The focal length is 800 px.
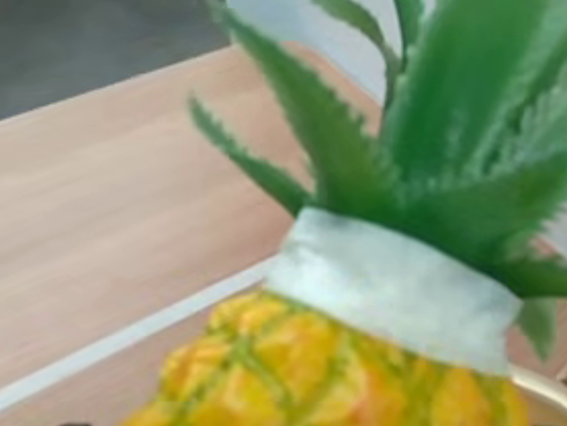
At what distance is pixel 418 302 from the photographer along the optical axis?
8.9cm

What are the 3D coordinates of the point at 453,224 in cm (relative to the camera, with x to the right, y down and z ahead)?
(2.0, 0.1, 9.0)

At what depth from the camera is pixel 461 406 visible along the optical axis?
0.282 feet

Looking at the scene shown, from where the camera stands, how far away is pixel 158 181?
1.819ft

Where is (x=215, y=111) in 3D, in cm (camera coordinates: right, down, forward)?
(-4.8, -7.5, 61.1)

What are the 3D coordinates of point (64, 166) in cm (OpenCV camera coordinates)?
(-14.6, -3.1, 56.8)

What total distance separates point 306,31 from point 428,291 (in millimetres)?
591

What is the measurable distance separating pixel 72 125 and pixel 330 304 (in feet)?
1.765

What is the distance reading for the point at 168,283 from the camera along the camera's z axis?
48.5 centimetres

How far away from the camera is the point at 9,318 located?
470mm

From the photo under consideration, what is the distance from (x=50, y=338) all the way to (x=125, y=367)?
0.160 ft

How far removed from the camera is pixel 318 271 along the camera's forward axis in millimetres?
93

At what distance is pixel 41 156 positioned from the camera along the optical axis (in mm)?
576

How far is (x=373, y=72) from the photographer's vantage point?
60.0 centimetres

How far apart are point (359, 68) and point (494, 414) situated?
0.543m

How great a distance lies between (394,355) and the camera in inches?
3.42
